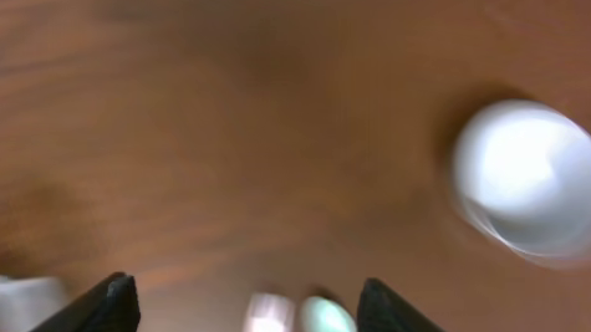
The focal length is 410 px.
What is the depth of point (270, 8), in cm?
38.5
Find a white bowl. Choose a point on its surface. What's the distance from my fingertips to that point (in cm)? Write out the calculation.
Where the fingertips would meet: at (241, 309), depth ~ 9.5 cm
White bowl: at (536, 182), depth ~ 36.5 cm
Ahead = object depth - fingertip depth = 36.5 - 9.5 = 27.0 cm
Right of the fingertips ~ 26.9 cm
Down from the fingertips ~ -1.6 cm
Straight-line distance = sqrt(ahead**2 + right**2 + down**2) = sqrt(27.0**2 + 26.9**2 + (-1.6)**2) = 38.1 cm
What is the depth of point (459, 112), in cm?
37.7
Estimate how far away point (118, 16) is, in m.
0.38
